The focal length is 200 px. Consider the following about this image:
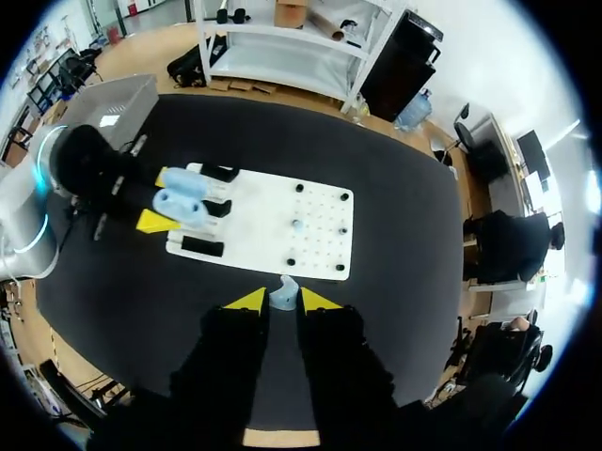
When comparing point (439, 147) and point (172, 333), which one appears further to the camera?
point (439, 147)

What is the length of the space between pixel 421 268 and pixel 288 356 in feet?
1.027

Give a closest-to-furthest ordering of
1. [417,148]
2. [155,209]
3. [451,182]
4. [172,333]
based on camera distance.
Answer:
1. [155,209]
2. [172,333]
3. [451,182]
4. [417,148]

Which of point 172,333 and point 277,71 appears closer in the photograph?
point 172,333

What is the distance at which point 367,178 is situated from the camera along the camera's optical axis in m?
0.367

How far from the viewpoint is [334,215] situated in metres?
0.329

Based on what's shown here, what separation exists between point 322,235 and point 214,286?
0.611ft

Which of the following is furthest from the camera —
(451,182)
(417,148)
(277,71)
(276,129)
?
(417,148)

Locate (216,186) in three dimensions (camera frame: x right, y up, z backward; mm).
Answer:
(-118, 53, -307)

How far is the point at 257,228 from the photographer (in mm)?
302

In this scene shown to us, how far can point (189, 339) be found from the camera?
0.243 m

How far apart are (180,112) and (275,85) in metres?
1.280

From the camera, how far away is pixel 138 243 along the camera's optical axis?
0.867 ft

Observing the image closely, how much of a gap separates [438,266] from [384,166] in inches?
10.32

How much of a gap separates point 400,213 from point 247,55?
1715 mm

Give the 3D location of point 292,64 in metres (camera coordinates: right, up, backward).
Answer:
(0.021, 1.261, -1.258)

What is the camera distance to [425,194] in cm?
39.3

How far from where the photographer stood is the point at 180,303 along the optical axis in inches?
10.11

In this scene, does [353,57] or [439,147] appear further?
[439,147]

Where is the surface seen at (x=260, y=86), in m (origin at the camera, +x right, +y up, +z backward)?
(-0.226, 1.022, -1.278)

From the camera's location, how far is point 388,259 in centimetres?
33.3

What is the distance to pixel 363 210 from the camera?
0.348 m

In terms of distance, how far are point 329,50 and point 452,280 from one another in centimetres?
184.5
